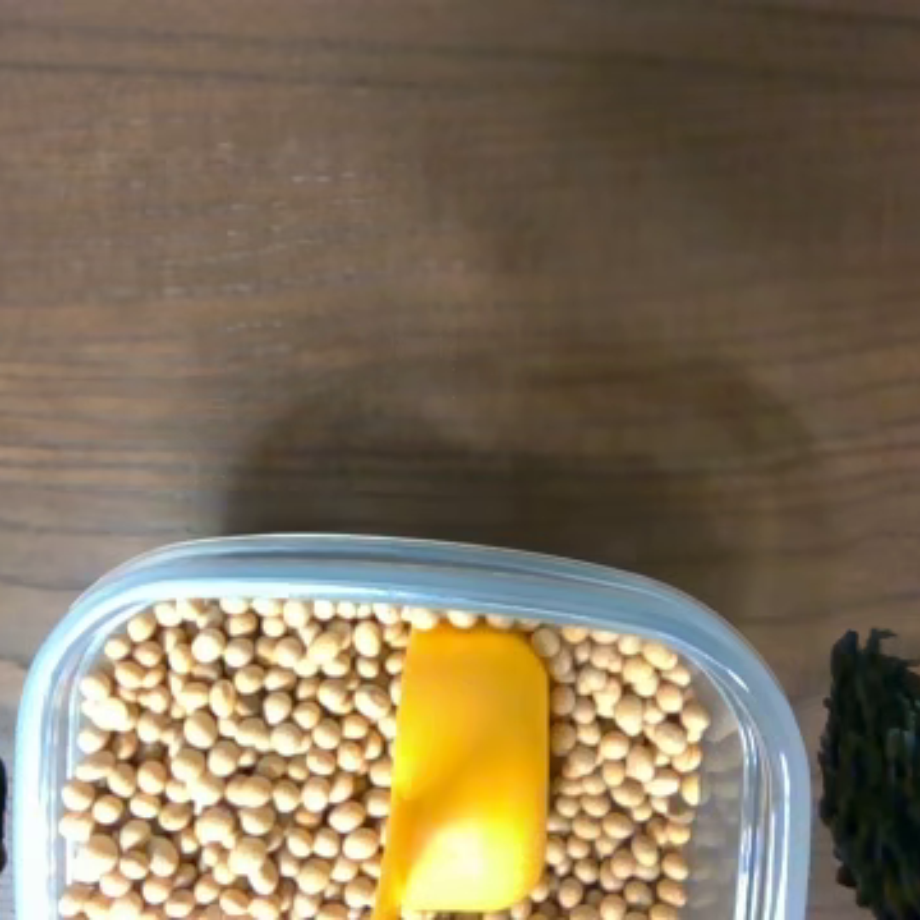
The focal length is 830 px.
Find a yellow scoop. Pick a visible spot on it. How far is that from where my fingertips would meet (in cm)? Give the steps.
Where the fingertips would meet: pixel (381, 760), depth ≈ 9.5 cm
Yellow scoop: pixel (461, 859), depth ≈ 16.1 cm
Ahead = object depth - fingertip depth = 16.1 - 9.5 = 6.6 cm
Right of the fingertips ≈ 1.5 cm
Down from the fingertips ≈ 4.4 cm
Straight-line distance = √(ahead² + right² + down²) = √(6.6² + 1.5² + 4.4²) = 8.1 cm
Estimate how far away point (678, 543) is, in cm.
22.5
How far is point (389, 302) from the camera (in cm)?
22.8
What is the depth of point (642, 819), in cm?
19.0
